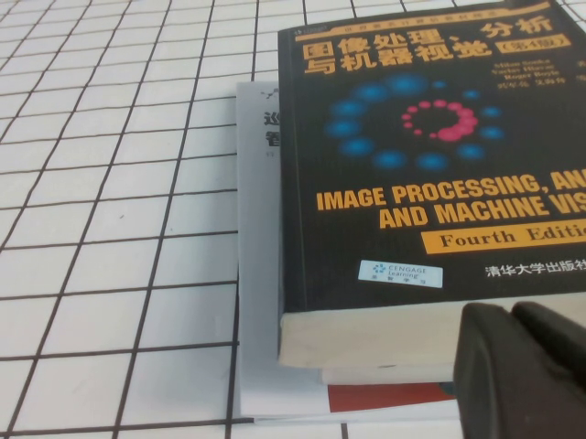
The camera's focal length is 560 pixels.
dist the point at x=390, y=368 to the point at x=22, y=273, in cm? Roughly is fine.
Straight line: 24cm.
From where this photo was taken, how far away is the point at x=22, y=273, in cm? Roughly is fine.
35cm from the camera.
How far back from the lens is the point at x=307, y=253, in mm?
About 233mm from the camera.
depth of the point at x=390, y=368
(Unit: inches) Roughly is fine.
The camera is 9in from the point at x=390, y=368.
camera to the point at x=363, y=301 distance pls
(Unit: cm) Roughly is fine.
It's roughly 21cm from the lens.
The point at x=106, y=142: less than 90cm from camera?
Yes.
